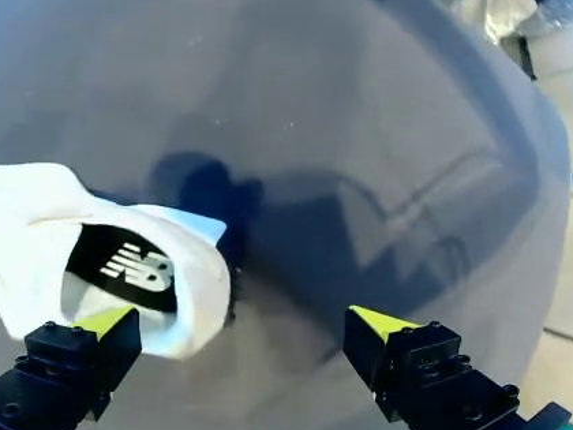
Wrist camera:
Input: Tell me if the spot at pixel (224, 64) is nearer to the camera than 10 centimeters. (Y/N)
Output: N
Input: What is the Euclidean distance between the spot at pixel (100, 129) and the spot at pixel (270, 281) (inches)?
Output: 8.0 inches
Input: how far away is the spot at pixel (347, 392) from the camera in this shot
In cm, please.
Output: 27.1 centimeters
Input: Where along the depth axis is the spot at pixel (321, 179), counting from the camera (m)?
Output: 0.253 meters
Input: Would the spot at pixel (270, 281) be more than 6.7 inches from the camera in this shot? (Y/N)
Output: Y
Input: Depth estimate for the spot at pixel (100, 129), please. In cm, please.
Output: 20.5 centimeters
